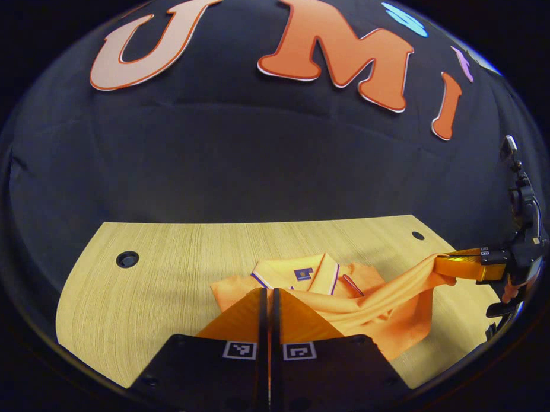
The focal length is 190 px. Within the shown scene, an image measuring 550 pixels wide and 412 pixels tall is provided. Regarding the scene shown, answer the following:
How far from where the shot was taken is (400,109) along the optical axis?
0.340m

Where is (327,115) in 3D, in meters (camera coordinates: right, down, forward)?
(0.113, -0.216, 0.349)

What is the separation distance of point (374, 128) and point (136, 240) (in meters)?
0.653

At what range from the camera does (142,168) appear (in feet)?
1.064

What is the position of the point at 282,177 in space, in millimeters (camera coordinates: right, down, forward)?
(18, -74, 427)

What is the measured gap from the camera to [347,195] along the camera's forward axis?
0.507 metres

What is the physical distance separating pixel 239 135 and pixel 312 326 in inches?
14.16

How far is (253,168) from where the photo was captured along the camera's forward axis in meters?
0.397

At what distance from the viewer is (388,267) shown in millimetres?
373

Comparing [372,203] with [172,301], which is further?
[372,203]

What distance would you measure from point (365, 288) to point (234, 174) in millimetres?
376

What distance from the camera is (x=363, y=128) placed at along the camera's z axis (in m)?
0.380

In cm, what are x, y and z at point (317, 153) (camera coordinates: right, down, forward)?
(9.5, -13.3, 40.5)

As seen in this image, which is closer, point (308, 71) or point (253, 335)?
point (253, 335)

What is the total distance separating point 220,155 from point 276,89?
0.610ft

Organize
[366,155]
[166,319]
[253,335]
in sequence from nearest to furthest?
[253,335], [166,319], [366,155]

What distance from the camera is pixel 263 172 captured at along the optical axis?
0.408 metres

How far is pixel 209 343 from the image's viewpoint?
0.059 m

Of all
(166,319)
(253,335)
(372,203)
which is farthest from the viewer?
(372,203)

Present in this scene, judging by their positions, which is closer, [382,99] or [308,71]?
[308,71]

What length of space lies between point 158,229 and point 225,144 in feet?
0.953

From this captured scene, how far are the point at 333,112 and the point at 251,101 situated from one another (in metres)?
0.173

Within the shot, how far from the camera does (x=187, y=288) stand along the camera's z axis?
0.910ft
